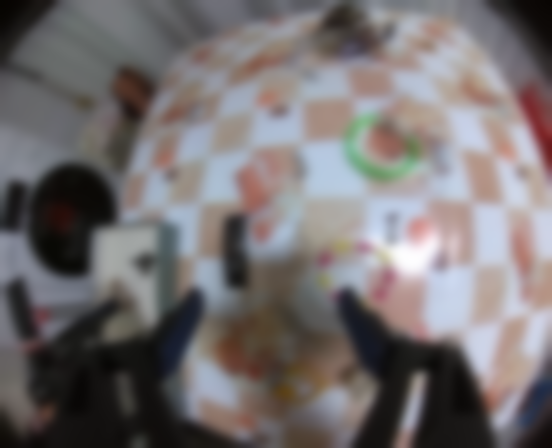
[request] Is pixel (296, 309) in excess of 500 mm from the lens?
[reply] No
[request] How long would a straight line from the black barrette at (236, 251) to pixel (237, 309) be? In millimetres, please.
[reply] 63
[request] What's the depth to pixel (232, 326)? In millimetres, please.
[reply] 219
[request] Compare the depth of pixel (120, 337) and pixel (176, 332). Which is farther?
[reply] pixel (120, 337)
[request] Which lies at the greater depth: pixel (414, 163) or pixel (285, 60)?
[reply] pixel (285, 60)
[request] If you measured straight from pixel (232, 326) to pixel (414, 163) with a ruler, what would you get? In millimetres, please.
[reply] 265
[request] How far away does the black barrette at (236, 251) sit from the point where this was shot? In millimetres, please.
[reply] 224
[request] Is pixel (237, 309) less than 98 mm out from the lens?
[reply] No
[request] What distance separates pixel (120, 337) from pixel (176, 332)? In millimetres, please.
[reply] 343
